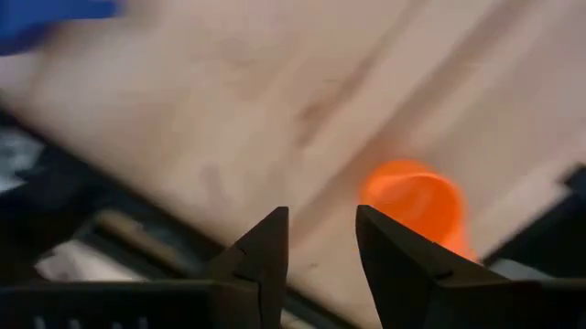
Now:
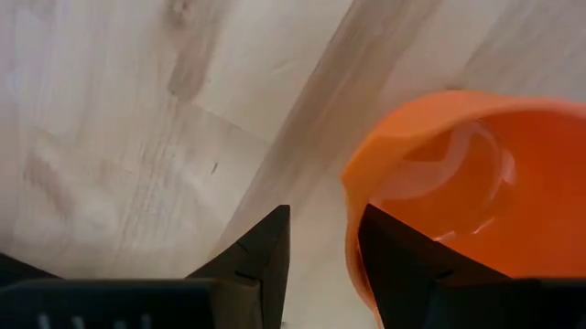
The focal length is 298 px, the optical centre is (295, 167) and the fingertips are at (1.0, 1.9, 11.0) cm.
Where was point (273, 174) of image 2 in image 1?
[327, 190]
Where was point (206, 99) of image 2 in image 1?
[309, 151]
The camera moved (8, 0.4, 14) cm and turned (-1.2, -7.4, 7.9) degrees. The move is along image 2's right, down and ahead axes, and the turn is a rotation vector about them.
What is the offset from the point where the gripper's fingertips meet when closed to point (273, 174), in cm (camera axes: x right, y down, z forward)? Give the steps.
Same point in image 1: (327, 190)
Lens distortion: small
Without the rotation = (327, 190) rotated by (1.2, 7.4, -7.9) degrees = (369, 177)
Shift in x = 369 − 273 = 96 px
Pixels from centre = 369 − 295 = 74 px
Depth = (focal length × move right − pixels from centre × move ahead) ÷ shift = (298 × 8 − 74 × 14) ÷ 96 = (2384 − 1036) ÷ 96 = 1348 ÷ 96 = 14.0 cm
Right of the camera = (x − centre x) × depth ÷ focal length = (273 − 295) × 14.0 ÷ 298 = -1.0 cm
Down from the camera = (y − centre y) × depth ÷ focal length = (174 − 167) × 14.0 ÷ 298 = 0.3 cm
Offset = (right, down, depth) − fingertips = (-1.0, 0.3, 14.0) − (1.0, 1.9, 11.0) = (-2.0, -1.6, 3.0) cm
Between the fingers? no
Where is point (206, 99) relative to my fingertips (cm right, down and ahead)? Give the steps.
Same point in image 1: (309, 151)
Lens distortion: small
Without the rotation = (309, 151) rotated by (1.2, 7.4, -7.9) degrees = (345, 140)
Shift in x = 345 − 206 = 139 px
Pixels from centre = 345 − 295 = 50 px
Depth = (focal length × move right − pixels from centre × move ahead) ÷ shift = (298 × 8 − 50 × 14) ÷ 139 = (2384 − 700) ÷ 139 = 1684 ÷ 139 = 12.1 cm
Right of the camera = (x − centre x) × depth ÷ focal length = (206 − 295) × 12.1 ÷ 298 = -3.6 cm
Down from the camera = (y − centre y) × depth ÷ focal length = (99 − 167) × 12.1 ÷ 298 = -2.8 cm
Offset = (right, down, depth) − fingertips = (-3.6, -2.8, 12.1) − (1.0, 1.9, 11.0) = (-4.6, -4.7, 1.1) cm
Between the fingers? no
